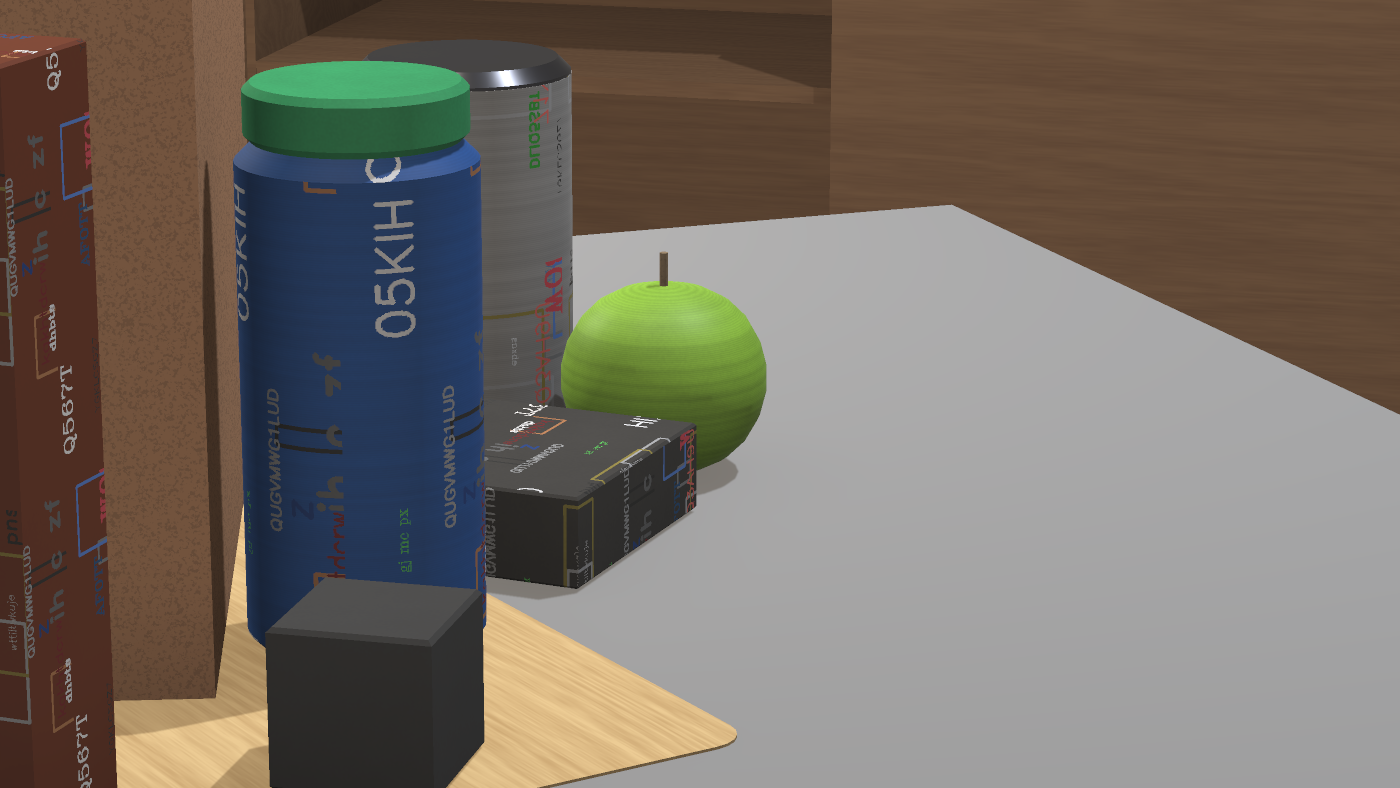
distance the jar located at <359, 331> and the block located at <375, 686>
Tell me briefly.
approx 10.3 cm
In terms of distance to the camera, which is greater: the jar located at <359, 331> or the point at <676, 237>? Tell me briefly.
Probably the point at <676, 237>.
Tell which is farther away: the point at <1310, 329> or the block located at <375, 686>. Tell me briefly.
That would be the point at <1310, 329>.
